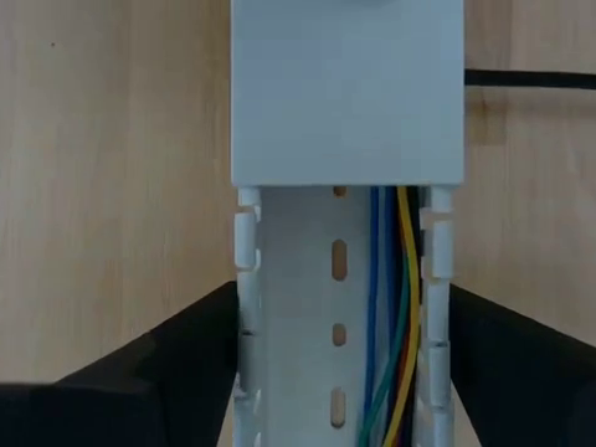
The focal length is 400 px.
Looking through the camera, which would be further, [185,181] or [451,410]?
[185,181]

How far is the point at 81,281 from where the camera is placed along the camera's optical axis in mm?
131

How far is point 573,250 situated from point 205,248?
0.403ft

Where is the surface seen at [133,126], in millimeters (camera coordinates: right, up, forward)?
(-53, 31, 130)

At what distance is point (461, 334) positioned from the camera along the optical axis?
0.089 m

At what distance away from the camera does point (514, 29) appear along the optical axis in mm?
136

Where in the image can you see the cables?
(395, 311)

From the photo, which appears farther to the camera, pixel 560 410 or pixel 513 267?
pixel 513 267

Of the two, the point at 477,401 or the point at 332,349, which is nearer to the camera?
the point at 477,401

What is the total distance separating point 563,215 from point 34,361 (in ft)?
0.601

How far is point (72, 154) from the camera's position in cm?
13.1

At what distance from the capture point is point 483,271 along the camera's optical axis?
0.135m

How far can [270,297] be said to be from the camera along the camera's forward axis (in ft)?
0.405

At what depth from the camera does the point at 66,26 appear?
0.433 feet

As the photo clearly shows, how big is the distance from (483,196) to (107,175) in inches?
4.92

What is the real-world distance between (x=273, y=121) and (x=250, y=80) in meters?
0.011

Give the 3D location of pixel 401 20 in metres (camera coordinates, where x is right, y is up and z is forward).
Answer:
(0.024, 0.047, 0.092)

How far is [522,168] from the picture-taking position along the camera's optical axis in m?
0.135
